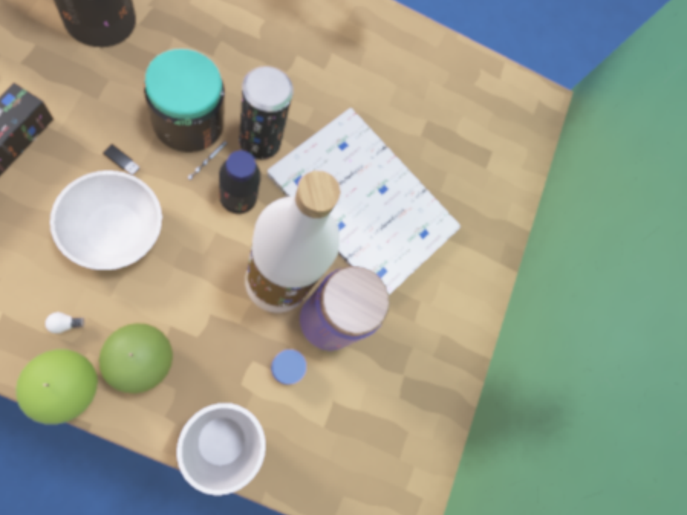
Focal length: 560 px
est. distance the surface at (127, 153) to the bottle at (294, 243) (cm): 33.3
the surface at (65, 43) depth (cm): 68.3
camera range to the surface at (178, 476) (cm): 119.3
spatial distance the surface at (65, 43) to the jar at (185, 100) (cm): 22.0
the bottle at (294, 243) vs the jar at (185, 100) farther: jar
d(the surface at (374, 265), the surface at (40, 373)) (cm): 37.1
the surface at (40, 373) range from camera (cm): 53.1
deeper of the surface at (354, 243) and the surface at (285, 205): surface at (354, 243)
